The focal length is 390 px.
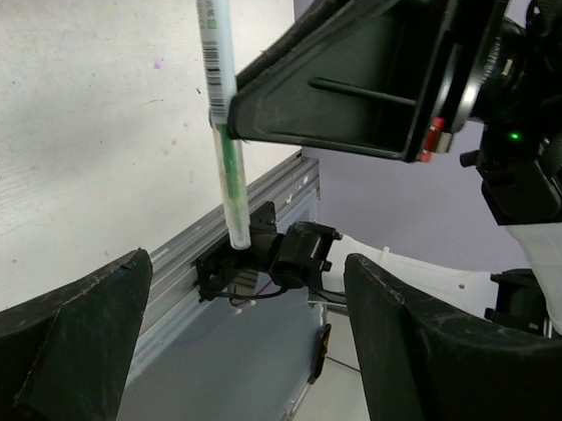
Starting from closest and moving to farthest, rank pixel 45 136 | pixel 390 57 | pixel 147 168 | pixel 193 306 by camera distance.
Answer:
pixel 390 57
pixel 45 136
pixel 147 168
pixel 193 306

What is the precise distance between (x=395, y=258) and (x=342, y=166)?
336 millimetres

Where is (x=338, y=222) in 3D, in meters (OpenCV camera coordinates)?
(0.121, 0.026, 0.850)

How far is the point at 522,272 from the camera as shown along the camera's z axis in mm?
436

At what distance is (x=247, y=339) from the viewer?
2.189 ft

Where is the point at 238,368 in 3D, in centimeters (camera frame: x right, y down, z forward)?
(-7.1, 26.8, 65.6)

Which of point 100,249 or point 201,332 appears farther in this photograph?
point 201,332

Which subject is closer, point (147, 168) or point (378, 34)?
point (378, 34)

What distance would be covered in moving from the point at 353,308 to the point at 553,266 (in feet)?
0.880

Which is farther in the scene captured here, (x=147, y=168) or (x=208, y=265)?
(x=208, y=265)

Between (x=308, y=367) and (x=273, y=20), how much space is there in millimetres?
784

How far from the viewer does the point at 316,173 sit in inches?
32.27

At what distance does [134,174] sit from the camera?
395mm

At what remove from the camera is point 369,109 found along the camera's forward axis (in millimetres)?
165

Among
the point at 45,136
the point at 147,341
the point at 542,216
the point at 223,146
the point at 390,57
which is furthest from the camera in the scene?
the point at 147,341

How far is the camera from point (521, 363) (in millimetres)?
48

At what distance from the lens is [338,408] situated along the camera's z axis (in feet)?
8.907

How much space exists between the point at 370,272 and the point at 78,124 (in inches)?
12.06

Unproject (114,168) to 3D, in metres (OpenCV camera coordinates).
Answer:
(-0.160, -0.040, 0.370)

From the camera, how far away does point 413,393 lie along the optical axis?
0.081 meters

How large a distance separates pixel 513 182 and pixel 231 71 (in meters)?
0.203

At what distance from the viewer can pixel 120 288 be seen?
0.117 m

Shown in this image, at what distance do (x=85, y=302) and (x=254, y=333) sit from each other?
625mm
